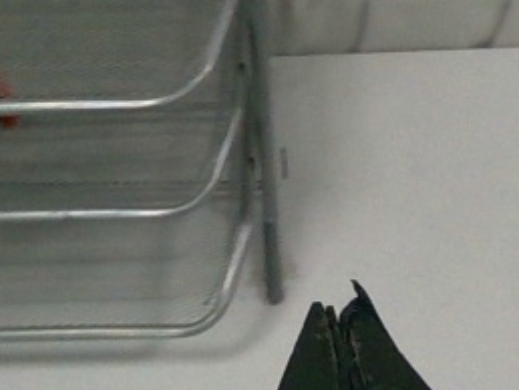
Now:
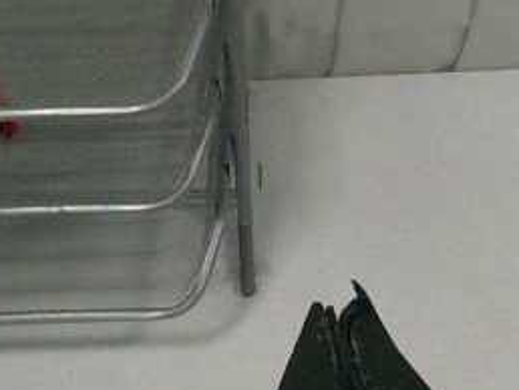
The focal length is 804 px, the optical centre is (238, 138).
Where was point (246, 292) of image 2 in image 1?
[273, 299]
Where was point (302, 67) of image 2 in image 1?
[328, 43]
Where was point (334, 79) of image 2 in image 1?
[363, 55]
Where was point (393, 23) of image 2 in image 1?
out of view
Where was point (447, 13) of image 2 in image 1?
out of view
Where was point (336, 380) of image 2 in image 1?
on the gripper
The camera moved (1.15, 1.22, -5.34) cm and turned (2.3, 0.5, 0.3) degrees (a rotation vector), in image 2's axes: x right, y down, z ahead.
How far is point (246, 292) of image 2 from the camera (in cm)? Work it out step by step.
Same point in image 1: (273, 299)
Lens distortion: small
Corrected for the turn = (273, 299) rotated by (-2.3, -0.5, -0.3) degrees = (267, 333)
Disparity in y = 333 - 292 = 41 px
Pixels from centre = 333 - 138 = 195 px
Depth = (focal length * move down - pixels from centre * move ahead) / disparity = (804 * 1.22 - 195 * (-5.34)) / 41 = (980.88 - (-1041.3)) / 41 = 2022.18 / 41 = 49.3 cm
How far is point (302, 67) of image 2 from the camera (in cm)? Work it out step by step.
Same point in image 1: (328, 43)
Lens distortion: small
Corrected for the turn = (328, 43) rotated by (-2.3, -0.5, -0.3) degrees = (320, 75)
Disparity in x = 320 - 302 = 18 px
Pixels from centre = 320 - 238 = 82 px
Depth = (focal length * move right - pixels from centre * move ahead) / disparity = (804 * 1.15 - 82 * (-5.34)) / 18 = (924.6 - (-437.88)) / 18 = 1362.48 / 18 = 75.7 cm
